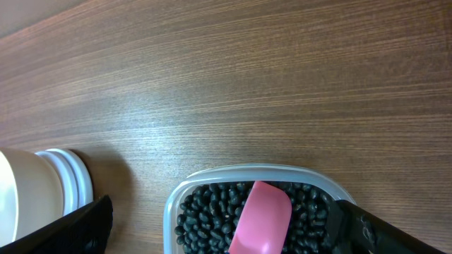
1. Looking at the image, does the white bowl at column 30, row 184 sit to the right of the end effector?
[A] No
[B] Yes
A
2. For the next grasp on the pink scoop, shift left or shift right?
[A] right
[B] left
A
3. Teleop question: on the wrist feed, do I drive up or down to aim at the pink scoop?
[A] down
[B] up
A
4. if the hand moves 11 centimeters straight ahead, does it still fall short of the pink scoop
[A] No
[B] Yes
A
